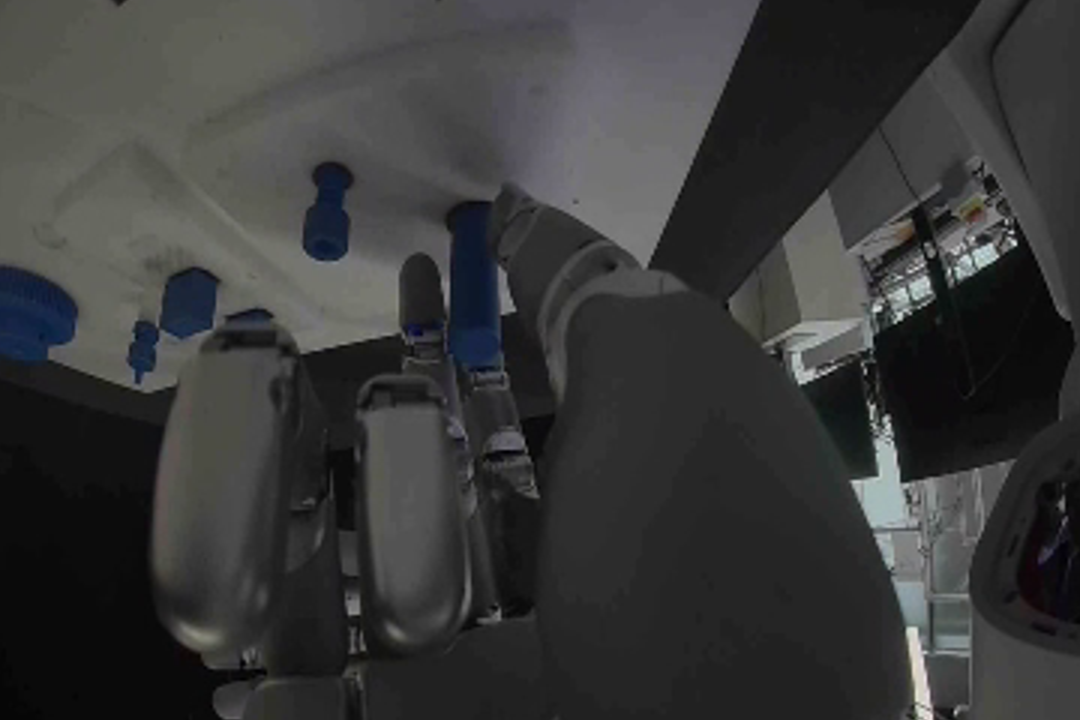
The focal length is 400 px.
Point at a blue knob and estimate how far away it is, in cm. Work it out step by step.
Location: (328, 226)
Edge pixels: (325, 262), (330, 163)
Size in pixels = sqrt((330 - 325)**2 + (262 - 163)**2) = 99 px
Real size ~ 2.3 cm
Distance from the camera = focal length * real size / size in pixels = 400 * 2.3 / 99 = 9.3 cm
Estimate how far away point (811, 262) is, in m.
1.383
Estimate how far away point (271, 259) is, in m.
0.130
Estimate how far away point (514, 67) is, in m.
0.088
